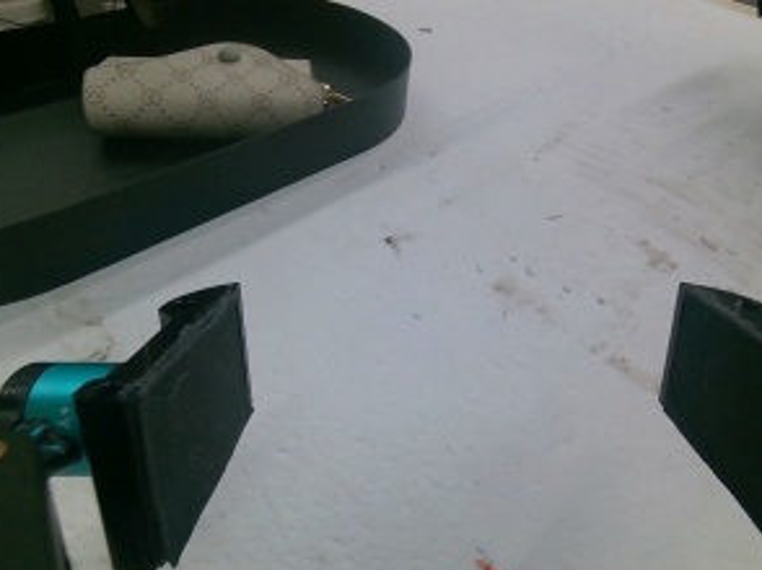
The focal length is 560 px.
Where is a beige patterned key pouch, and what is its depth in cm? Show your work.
Pixel: (213, 91)
Edges: (84, 90), (322, 90)
Apparent size = 322 - 84 = 238 px
Actual size ≈ 10.5 cm
Depth = focal length × actual size / apparent size = 560 × 10.5 / 238 = 24.7 cm
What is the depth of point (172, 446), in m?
0.07
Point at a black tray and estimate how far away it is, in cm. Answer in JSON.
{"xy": [9, 200], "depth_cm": 23.3}
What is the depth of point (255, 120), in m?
0.26
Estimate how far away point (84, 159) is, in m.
0.26
